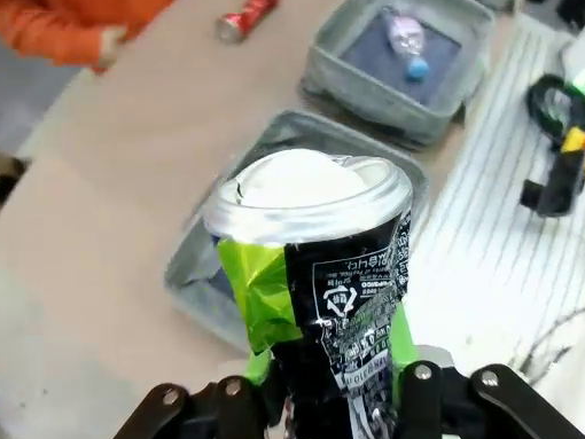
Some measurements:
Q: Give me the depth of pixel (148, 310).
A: Approx. 51.9 cm.
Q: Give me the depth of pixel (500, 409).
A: Approx. 8.5 cm.
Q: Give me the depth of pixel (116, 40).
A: Approx. 70.9 cm.
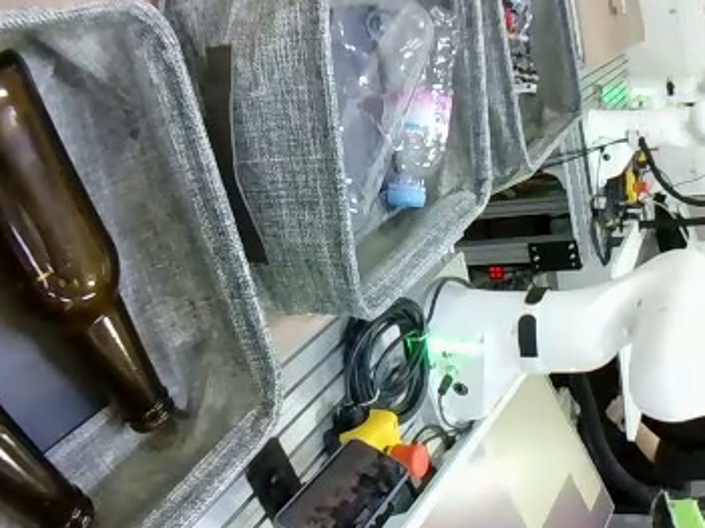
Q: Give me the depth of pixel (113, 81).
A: Approx. 33.8 cm.
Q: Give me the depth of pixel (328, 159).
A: Approx. 38.6 cm.
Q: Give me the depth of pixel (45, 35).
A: Approx. 30.1 cm.
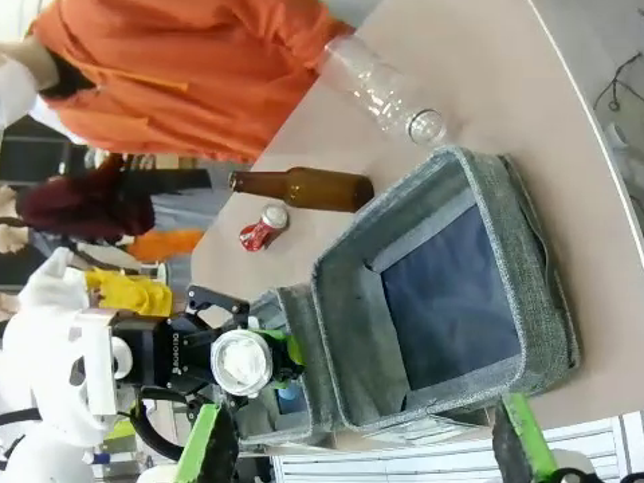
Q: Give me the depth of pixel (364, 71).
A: Approx. 61.9 cm.
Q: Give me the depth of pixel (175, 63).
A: Approx. 76.3 cm.
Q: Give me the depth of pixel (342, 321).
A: Approx. 61.6 cm.
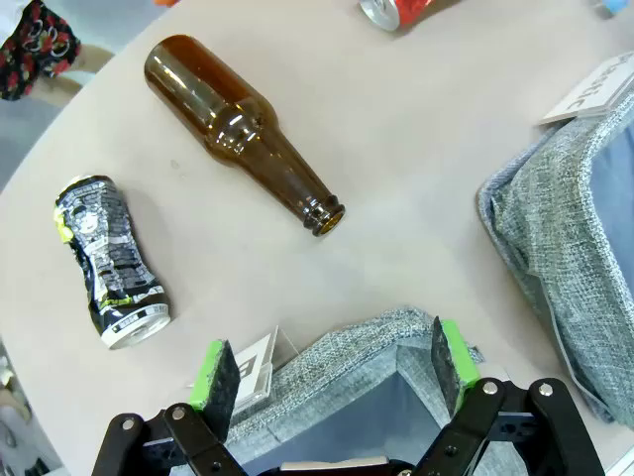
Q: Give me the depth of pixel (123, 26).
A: Approx. 118.1 cm.
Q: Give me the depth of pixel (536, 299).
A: Approx. 19.1 cm.
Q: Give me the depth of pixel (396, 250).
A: Approx. 23.7 cm.
